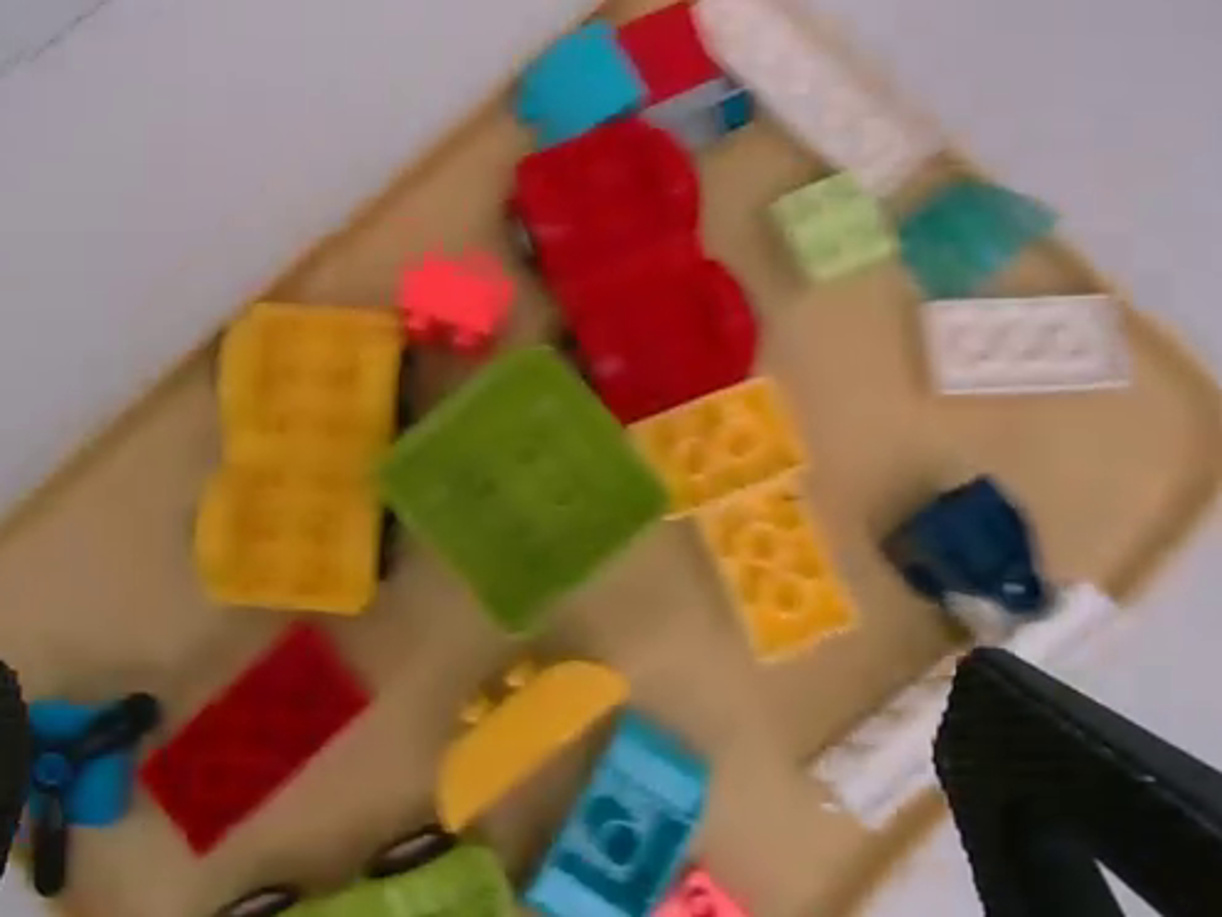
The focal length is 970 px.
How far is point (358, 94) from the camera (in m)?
0.365
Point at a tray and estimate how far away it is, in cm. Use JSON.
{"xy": [77, 590], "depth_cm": 31.8}
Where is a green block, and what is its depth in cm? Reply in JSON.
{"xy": [521, 479], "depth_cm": 28.3}
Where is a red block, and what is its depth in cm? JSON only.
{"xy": [274, 718], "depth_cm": 28.5}
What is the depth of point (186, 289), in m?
0.345
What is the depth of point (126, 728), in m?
0.287
